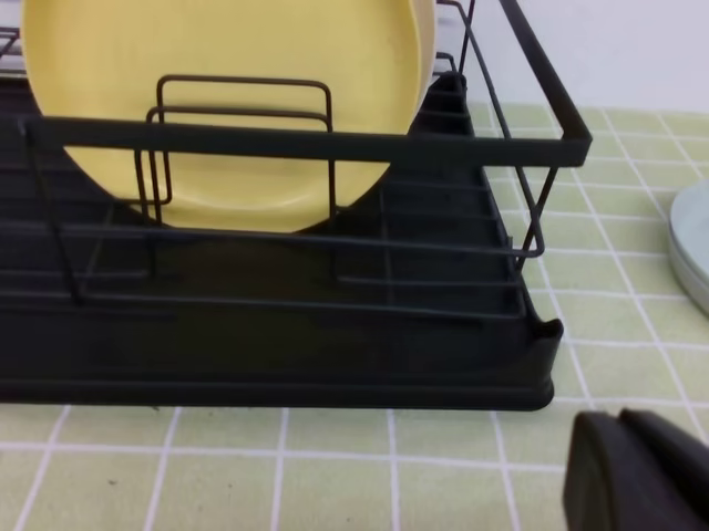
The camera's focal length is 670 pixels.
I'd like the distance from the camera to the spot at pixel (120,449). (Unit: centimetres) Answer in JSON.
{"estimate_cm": 26.4}
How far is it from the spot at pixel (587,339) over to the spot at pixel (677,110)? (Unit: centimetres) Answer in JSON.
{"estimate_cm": 31.3}
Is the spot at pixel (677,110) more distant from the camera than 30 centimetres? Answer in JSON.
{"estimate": true}
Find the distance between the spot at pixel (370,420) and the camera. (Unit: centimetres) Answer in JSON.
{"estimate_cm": 28.5}
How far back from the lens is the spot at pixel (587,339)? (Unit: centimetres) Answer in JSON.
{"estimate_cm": 33.8}
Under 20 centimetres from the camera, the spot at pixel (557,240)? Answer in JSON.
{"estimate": false}
